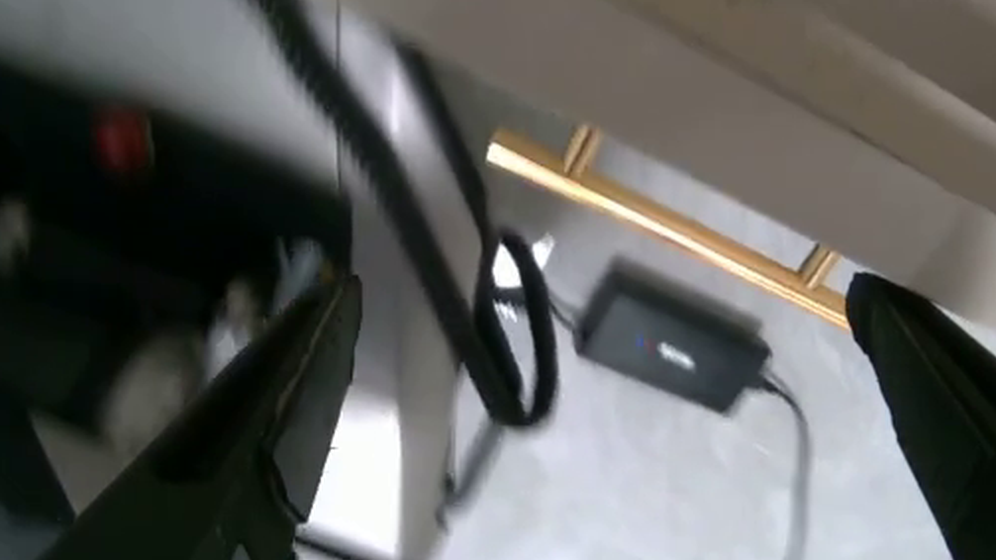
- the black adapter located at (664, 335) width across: 13.0cm
